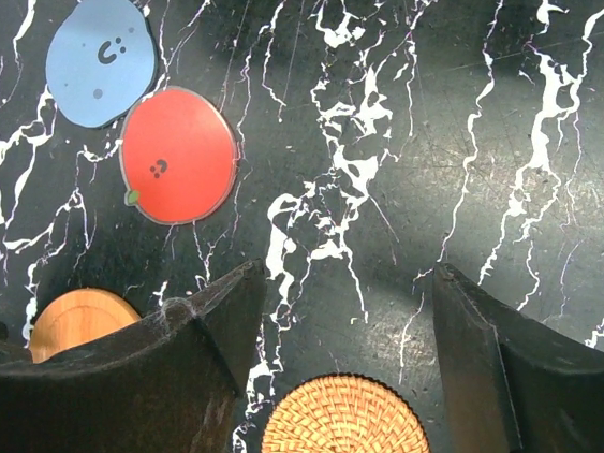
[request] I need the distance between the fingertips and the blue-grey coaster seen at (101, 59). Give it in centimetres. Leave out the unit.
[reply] 26.4
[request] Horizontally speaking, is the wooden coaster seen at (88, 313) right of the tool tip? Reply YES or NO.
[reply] NO
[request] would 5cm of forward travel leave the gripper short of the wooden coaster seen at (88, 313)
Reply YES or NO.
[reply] YES
